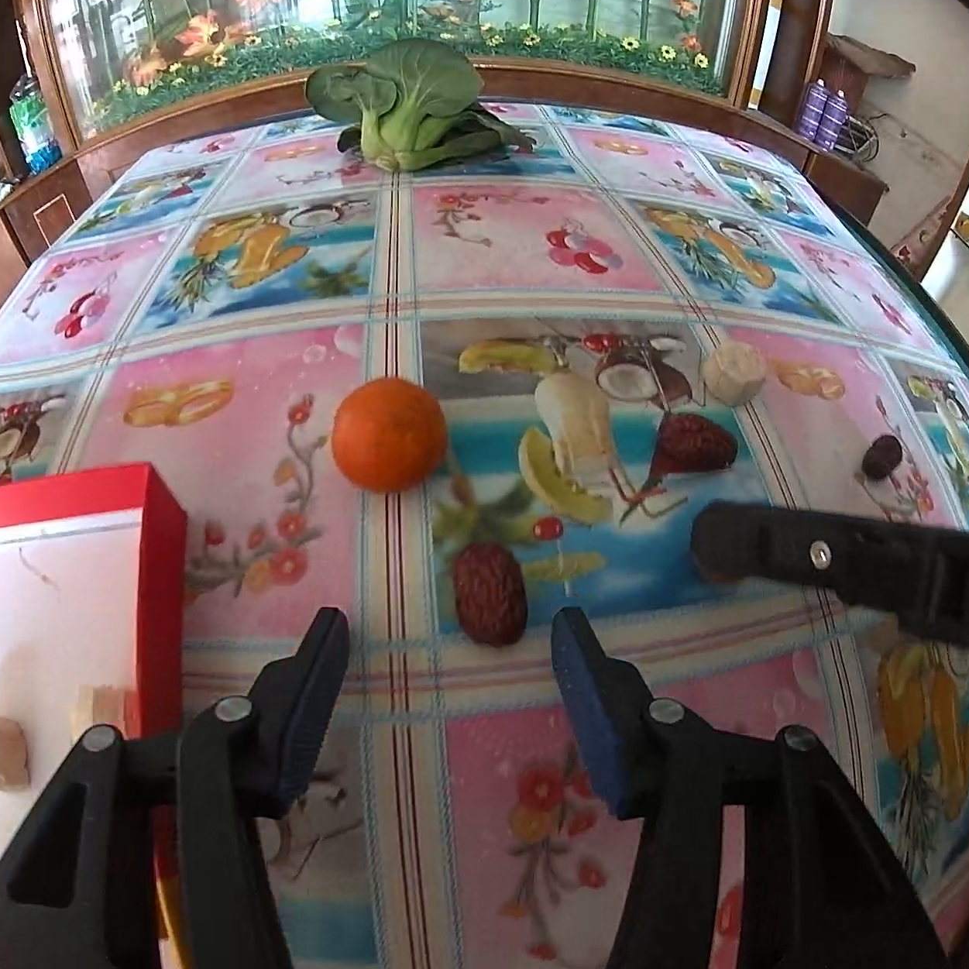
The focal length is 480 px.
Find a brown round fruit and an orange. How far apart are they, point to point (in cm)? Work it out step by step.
Brown round fruit: at (489, 585), depth ≈ 11.6 cm
Orange: at (390, 432), depth ≈ 12.4 cm
Gap in the image plane ≈ 4.6 cm
Depth gap = 12.4 - 11.6 = 0.8 cm
Total distance = √(gap in the image plane² + depth gap²) = √(4.6² + 0.8²) = 4.7 cm
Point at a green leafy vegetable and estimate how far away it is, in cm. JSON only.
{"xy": [415, 110], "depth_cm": 23.4}
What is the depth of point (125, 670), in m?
0.11
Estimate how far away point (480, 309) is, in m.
0.19
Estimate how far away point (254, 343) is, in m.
0.18
